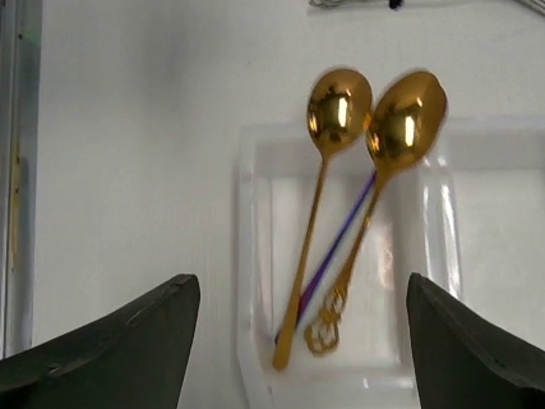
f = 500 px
Depth-wise, which is further back, pixel (101, 202) or the thin blue-purple handle seen at (322, 270)?
Pixel (101, 202) is farther.

Depth estimate for pixel (64, 243), please.
Roughly 40.1 centimeters from the viewpoint.

Determine the distance from pixel (101, 202) to pixel (160, 391).
About 31.2 centimeters, straight-line.

Does pixel (322, 30) lie beyond 30 centimeters of the camera? Yes or no?
yes

From pixel (471, 357), how far is the thin blue-purple handle seen at (322, 270)?
approx 25.0 centimeters

Need the farther of pixel (471, 357) and pixel (395, 145) from the camera.
It would be pixel (395, 145).

i need the depth for pixel (470, 228)
Maybe 36.2 centimeters.

What depth would a depth sensor at the camera report for pixel (160, 391)?
Roughly 11.7 centimeters.

